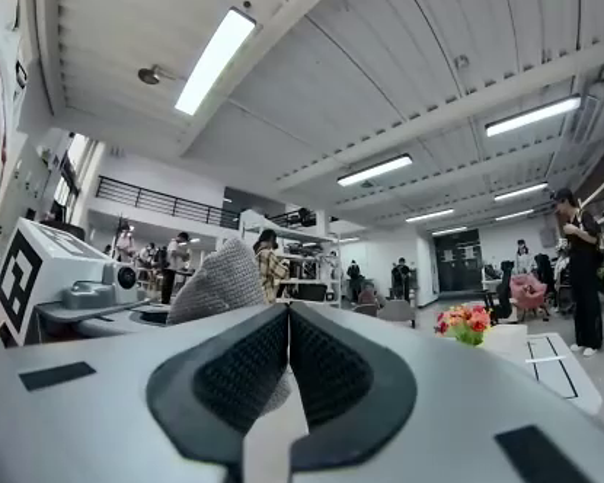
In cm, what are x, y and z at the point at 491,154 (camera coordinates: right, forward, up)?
(338.6, 300.7, 135.4)

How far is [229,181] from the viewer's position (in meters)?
3.943

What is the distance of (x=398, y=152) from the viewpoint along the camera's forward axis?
10.328ft

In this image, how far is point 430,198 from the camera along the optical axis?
5.083 meters

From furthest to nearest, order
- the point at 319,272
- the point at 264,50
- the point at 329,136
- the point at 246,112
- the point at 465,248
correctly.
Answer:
1. the point at 465,248
2. the point at 319,272
3. the point at 329,136
4. the point at 246,112
5. the point at 264,50

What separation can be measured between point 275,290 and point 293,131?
204.3 cm

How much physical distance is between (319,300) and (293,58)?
3.071 meters

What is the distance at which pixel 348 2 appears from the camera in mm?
1010

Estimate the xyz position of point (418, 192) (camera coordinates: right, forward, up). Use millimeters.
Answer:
(2658, 4596, 1024)

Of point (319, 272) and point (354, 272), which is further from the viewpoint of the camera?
point (354, 272)

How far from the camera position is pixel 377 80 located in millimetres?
1791

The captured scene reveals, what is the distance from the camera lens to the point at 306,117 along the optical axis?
239.6 cm

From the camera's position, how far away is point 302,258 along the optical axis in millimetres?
3931

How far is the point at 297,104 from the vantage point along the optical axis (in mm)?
2174

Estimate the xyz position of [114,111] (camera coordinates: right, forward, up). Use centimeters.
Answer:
(-252.6, 200.2, 161.7)

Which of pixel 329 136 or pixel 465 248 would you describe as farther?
pixel 465 248

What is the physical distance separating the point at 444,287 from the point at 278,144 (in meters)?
6.099

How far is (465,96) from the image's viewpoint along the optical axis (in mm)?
1820

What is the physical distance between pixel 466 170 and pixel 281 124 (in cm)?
352.3

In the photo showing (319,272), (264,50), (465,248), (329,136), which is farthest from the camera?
(465,248)

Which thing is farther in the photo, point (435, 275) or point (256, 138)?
point (435, 275)

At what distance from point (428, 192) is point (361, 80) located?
12.458 feet

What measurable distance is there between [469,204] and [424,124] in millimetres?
4121
